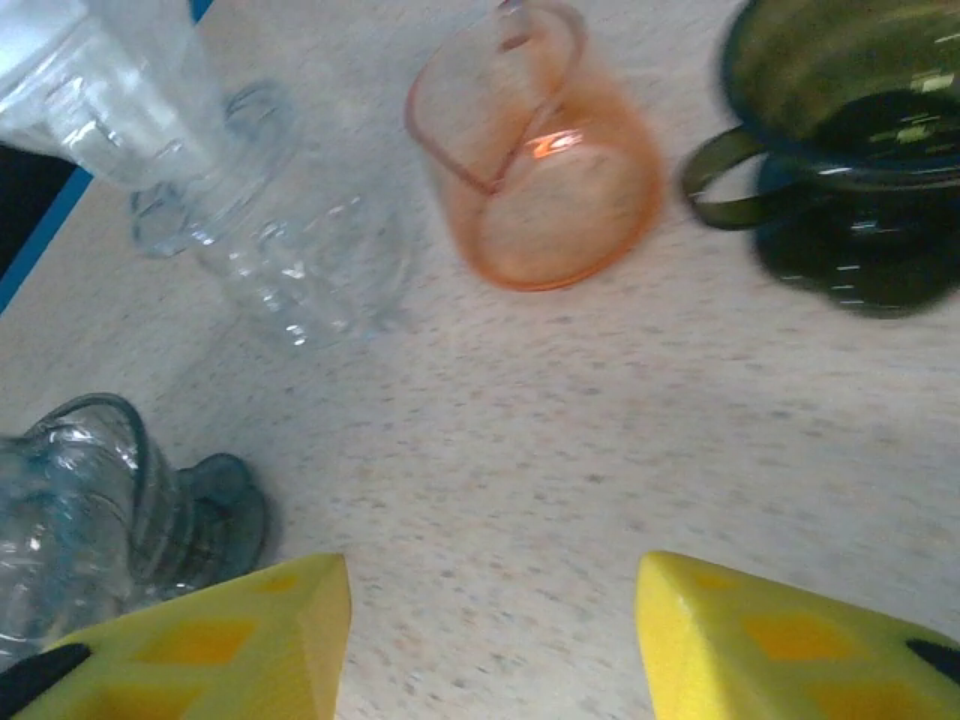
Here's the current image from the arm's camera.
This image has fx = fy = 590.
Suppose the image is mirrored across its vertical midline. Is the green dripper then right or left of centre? left
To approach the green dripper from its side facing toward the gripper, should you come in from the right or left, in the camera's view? left
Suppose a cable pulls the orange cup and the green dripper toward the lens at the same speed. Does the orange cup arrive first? no
